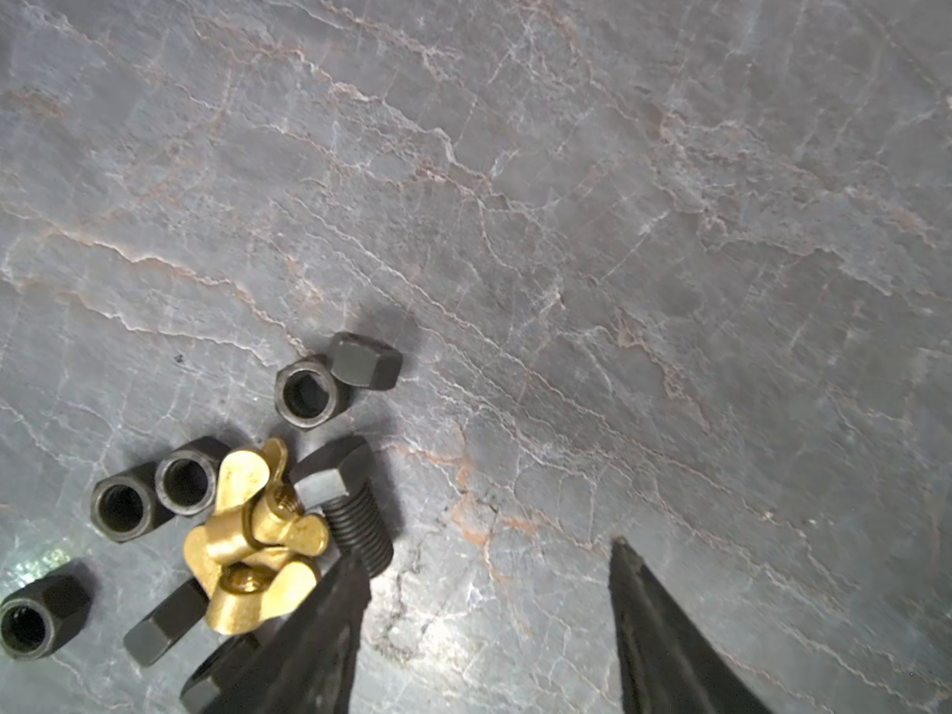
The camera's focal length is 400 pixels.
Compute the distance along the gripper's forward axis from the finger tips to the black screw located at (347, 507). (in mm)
It's 29 mm.
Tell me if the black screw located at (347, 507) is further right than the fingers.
No
